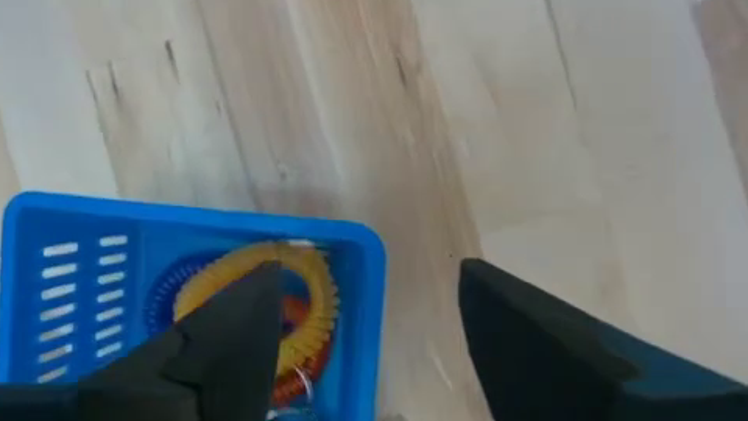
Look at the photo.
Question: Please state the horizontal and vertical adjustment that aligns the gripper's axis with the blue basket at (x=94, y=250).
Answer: 9.6 cm left, 2.6 cm down.

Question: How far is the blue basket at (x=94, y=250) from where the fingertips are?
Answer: Roughly 11.9 cm.

